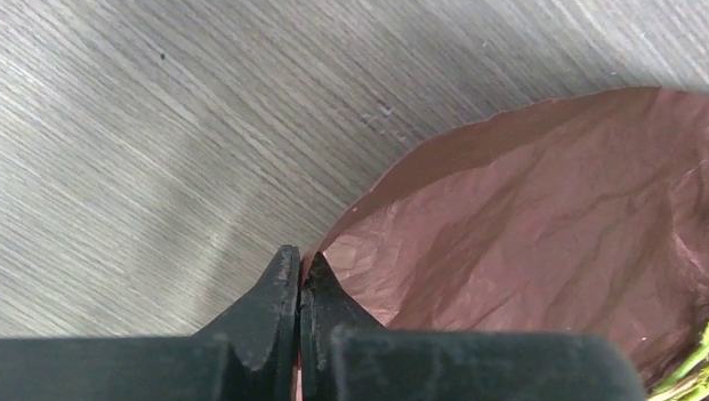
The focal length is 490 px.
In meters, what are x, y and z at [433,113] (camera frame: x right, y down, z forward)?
(0.034, -0.038, 0.220)

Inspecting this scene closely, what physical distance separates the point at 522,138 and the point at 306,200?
0.096 meters

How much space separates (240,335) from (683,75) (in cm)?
24.9

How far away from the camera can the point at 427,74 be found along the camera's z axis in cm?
21.4

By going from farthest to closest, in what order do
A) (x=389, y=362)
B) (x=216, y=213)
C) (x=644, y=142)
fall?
(x=644, y=142), (x=216, y=213), (x=389, y=362)

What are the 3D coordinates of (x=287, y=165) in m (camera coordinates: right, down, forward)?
(-0.029, -0.015, 0.212)

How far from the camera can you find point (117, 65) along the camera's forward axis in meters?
0.182

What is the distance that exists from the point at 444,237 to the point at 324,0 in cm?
11.0

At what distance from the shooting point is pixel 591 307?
0.259m

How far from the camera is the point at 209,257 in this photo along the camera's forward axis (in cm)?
21.8

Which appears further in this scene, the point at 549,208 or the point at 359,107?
the point at 549,208

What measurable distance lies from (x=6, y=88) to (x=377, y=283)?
16.8cm

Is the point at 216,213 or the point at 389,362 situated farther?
the point at 216,213

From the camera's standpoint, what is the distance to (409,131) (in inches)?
8.68

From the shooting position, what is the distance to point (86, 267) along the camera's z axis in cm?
20.6

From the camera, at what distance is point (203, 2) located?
0.600ft

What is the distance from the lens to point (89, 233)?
20.2cm

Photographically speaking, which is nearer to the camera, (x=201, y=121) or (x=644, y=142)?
(x=201, y=121)

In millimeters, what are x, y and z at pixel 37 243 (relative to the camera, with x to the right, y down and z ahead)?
(-136, 19, 198)

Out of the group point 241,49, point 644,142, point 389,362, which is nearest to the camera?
point 389,362

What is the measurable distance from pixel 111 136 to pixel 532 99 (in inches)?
7.20

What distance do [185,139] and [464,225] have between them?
0.124 m

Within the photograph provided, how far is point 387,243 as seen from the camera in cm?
21.1
